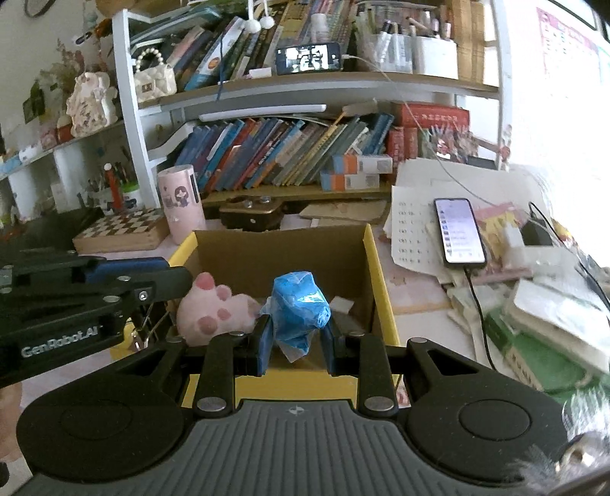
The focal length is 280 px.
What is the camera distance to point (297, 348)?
133mm

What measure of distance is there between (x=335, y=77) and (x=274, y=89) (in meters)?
0.164

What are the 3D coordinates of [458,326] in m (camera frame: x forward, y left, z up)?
(0.328, -0.220, -0.097)

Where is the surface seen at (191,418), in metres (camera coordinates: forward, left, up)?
(0.051, 0.022, -0.036)

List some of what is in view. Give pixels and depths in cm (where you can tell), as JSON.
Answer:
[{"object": "open box", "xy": [372, 267]}, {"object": "blue packet", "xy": [299, 311], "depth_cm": 12.3}, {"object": "phone", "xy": [459, 231], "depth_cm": 42.6}, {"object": "pink plush", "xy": [215, 311], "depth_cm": 30.2}]

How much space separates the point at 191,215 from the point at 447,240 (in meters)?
0.498

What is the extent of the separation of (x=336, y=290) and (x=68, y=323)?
35.2 cm

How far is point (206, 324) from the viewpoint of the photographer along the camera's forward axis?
28.6 cm

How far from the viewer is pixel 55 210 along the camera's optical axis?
85.2 centimetres

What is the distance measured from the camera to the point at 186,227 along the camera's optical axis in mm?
579

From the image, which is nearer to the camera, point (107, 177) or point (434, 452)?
point (434, 452)

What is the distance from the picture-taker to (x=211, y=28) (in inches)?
20.85

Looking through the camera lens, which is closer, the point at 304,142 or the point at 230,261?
the point at 230,261

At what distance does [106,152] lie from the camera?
2.946 ft

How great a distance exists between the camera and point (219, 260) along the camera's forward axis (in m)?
0.390

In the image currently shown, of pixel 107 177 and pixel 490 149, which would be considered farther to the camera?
pixel 107 177

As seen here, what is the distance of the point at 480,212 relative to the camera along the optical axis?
0.447 meters

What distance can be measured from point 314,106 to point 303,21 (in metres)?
0.229
